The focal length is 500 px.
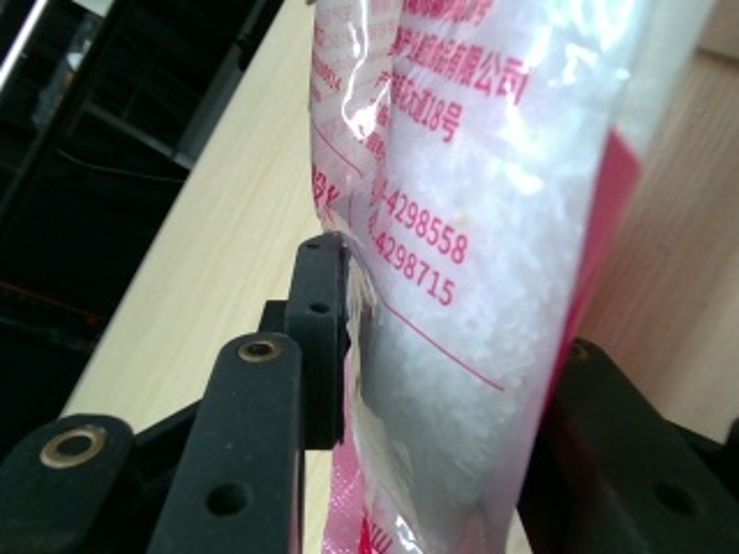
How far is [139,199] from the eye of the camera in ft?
5.14

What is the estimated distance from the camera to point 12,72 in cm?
150.7

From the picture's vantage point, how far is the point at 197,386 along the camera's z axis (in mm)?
306

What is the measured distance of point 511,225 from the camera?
0.184ft

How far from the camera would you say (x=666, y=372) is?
0.13 meters

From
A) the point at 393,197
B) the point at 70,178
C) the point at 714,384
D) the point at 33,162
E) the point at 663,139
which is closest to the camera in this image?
the point at 393,197

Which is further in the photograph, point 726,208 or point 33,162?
point 33,162

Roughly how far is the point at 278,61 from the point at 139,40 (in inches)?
49.06

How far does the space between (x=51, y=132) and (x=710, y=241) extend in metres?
1.27

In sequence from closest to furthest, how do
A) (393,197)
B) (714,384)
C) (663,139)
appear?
(393,197), (714,384), (663,139)

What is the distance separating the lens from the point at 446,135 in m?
0.06

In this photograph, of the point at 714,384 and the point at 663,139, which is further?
the point at 663,139

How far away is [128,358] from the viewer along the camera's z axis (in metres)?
0.42

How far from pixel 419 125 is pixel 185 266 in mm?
372

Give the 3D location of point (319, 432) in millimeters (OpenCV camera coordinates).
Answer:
(-9, 27, 87)

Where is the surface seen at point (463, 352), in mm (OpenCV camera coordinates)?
(12, 9, 63)

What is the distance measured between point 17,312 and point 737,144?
1.79 meters

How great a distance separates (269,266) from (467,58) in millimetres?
253

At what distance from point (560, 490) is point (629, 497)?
0.54 inches

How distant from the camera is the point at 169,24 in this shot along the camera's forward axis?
145.3 cm

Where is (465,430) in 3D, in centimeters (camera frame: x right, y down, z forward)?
(1.2, 2.0, 6.4)

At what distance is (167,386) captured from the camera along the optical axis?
13.28 inches
